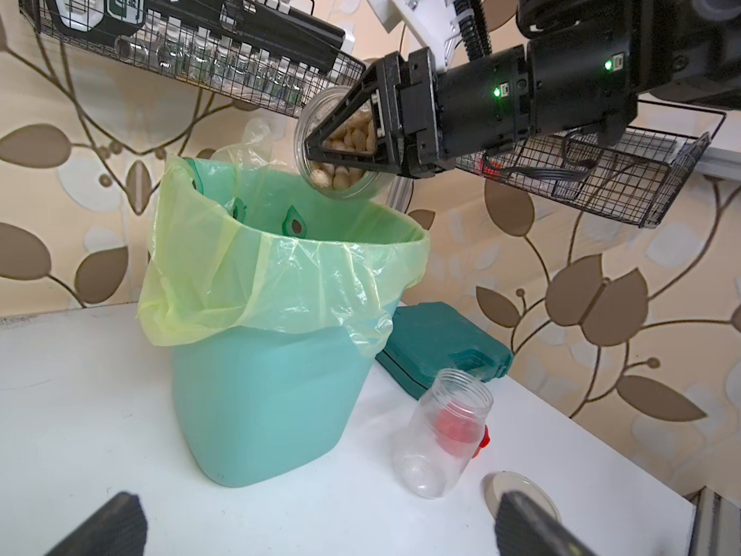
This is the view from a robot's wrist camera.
Q1. With respect to the camera, is the jar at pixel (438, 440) moved farther or closer when it's brought to the smooth mint-green plastic bin at pixel (270, 305)?
A1. Closer.

Q2. Is your hand currently to the left of the jar? Yes or no?
A2. Yes.

Q3. On screen, relative to the smooth mint-green plastic bin at pixel (270, 305), is the jar up or down?
A3. Down.

Q4. For a robot that picked up the smooth mint-green plastic bin at pixel (270, 305), which way would it carry it to reach the jar, left or right in the frame?
A4. Right.

